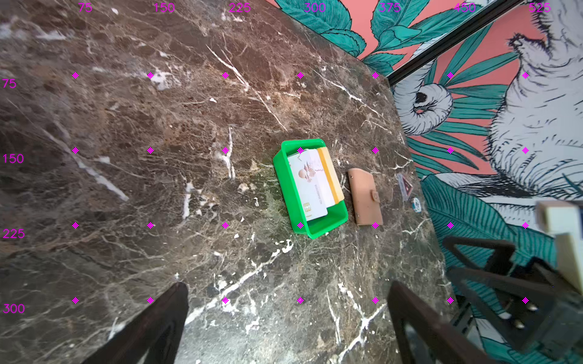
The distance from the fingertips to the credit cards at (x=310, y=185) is 8.3 in.
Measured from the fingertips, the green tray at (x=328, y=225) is 8.5 in away.
